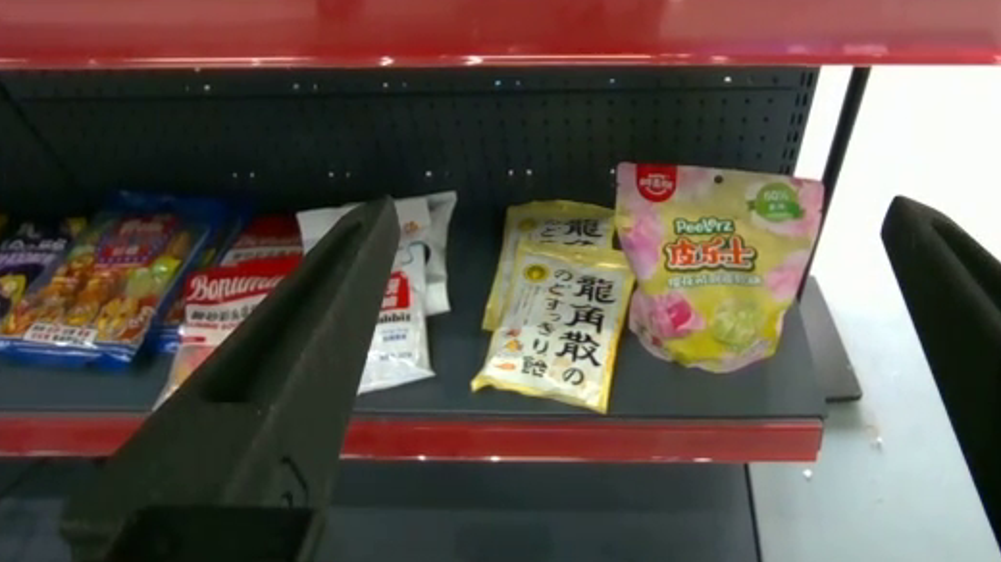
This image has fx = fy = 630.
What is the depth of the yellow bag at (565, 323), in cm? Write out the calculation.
Actual size: about 11.8 cm
Opposite edges: (503, 311), (618, 335)
Size in pixels = sqrt((618 - 503)^2 + (335 - 311)^2) = 117 px
Distance from the camera = focal length * actual size / size in pixels = 630 * 11.8 / 117 = 63.5 cm
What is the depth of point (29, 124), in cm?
71.3
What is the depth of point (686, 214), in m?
0.539
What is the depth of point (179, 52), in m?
0.299
